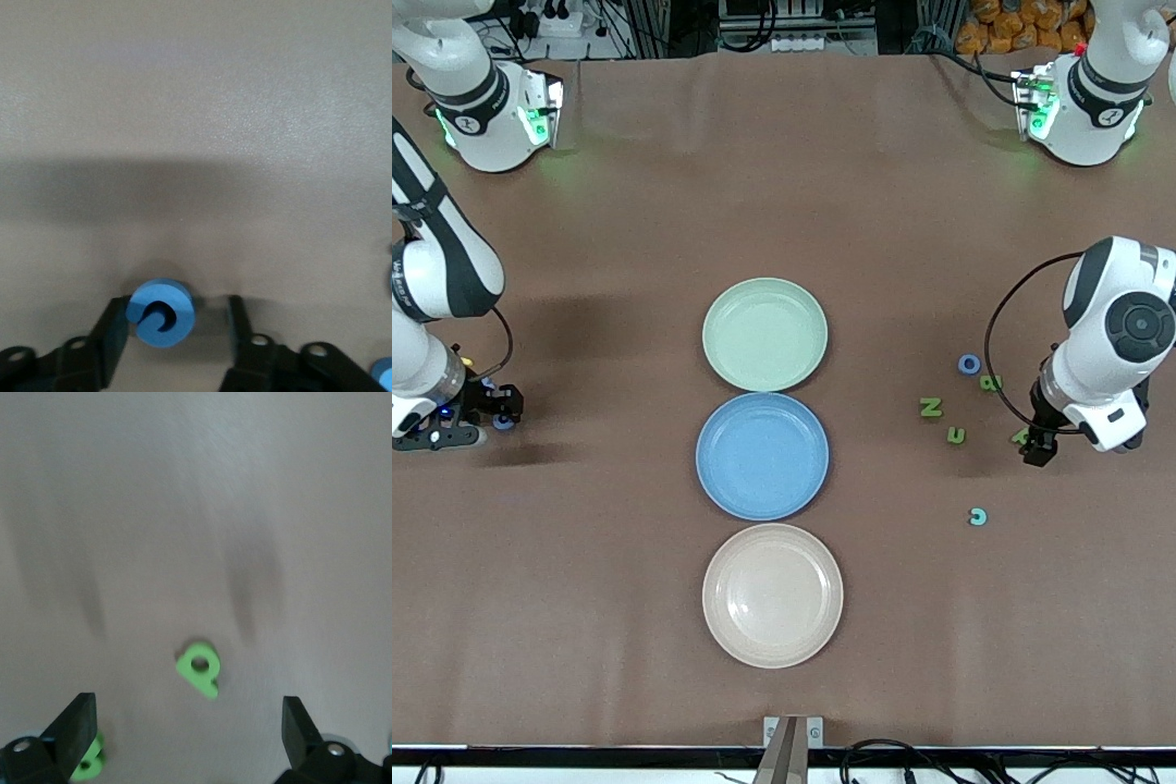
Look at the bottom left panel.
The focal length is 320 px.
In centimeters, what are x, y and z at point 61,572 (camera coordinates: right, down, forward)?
(-8.5, -1.0, 20.3)

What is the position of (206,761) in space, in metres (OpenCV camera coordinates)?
(0.008, 0.120, 0.216)

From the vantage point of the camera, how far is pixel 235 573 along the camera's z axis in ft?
0.64

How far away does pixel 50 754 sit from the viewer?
11.2 centimetres

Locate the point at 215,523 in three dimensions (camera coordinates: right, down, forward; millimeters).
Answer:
(12, -39, 191)

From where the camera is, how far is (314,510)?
0.18 metres

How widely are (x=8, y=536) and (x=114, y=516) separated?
6.9cm

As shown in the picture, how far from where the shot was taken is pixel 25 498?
0.20 m

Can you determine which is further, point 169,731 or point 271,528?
point 169,731

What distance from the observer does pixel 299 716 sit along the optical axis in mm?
126

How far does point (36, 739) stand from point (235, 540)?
0.457 feet

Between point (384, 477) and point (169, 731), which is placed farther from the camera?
point (169, 731)

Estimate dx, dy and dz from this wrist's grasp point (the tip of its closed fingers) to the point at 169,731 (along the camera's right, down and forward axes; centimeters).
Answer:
(-1.5, 3.3, 5.1)

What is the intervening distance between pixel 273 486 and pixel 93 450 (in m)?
0.11

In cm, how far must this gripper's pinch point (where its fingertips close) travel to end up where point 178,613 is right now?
6.1

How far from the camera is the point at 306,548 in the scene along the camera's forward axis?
189 mm

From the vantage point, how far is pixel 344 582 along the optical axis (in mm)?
190

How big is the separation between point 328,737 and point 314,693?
3.3 centimetres

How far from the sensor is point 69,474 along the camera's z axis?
19.3 centimetres

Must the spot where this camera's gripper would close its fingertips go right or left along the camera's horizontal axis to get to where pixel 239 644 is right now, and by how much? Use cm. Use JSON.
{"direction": "right", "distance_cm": 3.1}

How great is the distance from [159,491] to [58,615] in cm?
10.2

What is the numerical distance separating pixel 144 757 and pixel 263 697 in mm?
93

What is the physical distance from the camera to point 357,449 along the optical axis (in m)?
0.18

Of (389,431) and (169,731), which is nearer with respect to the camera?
(389,431)

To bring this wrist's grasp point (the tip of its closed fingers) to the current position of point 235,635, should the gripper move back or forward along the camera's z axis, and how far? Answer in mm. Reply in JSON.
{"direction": "forward", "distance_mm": 37}
